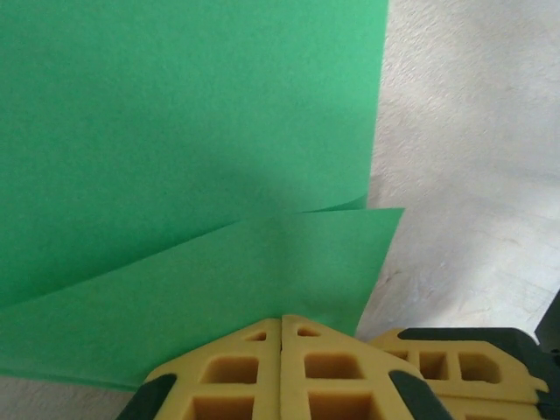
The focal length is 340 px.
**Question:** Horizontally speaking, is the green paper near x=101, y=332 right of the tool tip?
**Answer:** Nope.

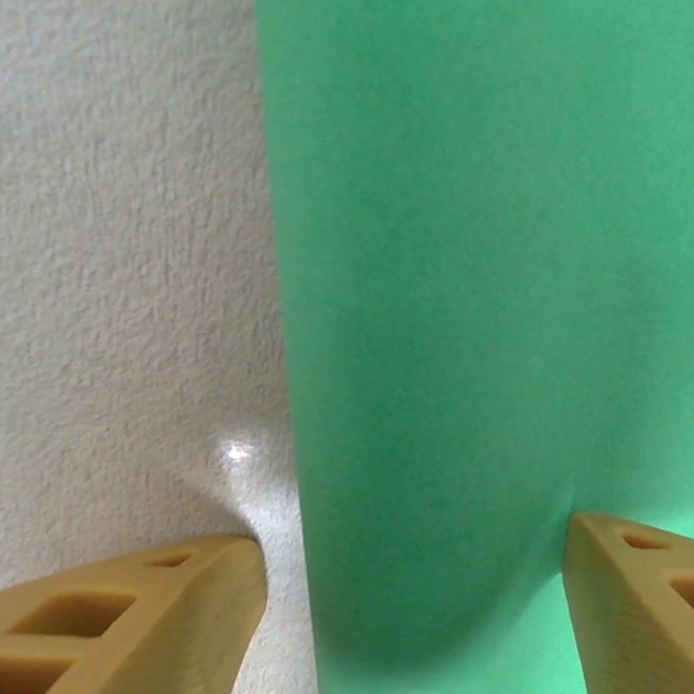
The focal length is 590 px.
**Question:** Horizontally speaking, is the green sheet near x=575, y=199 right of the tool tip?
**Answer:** Yep.

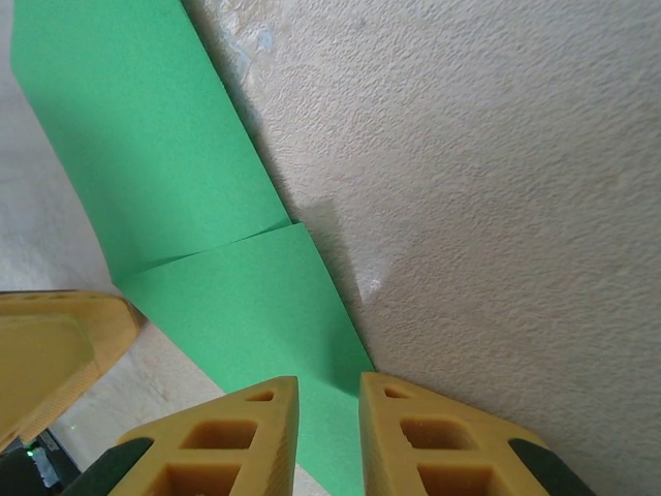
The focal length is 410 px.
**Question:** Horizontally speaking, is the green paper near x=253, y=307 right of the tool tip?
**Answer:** Nope.

